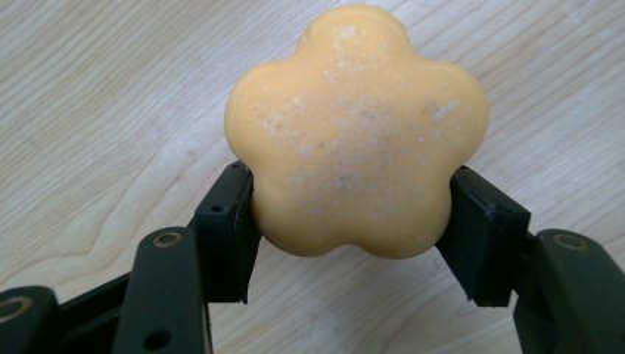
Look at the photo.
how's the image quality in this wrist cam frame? It's a bit soft and grainy, but clear enough to make things out.
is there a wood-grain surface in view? Yes, a light wood-grain one.
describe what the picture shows A black two-jaw gripper is holding a yellow-orange flower-shaped object with whitish scuffs over a light wood-grain surface.
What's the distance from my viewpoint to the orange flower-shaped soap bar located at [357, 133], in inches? 2.4 inches.
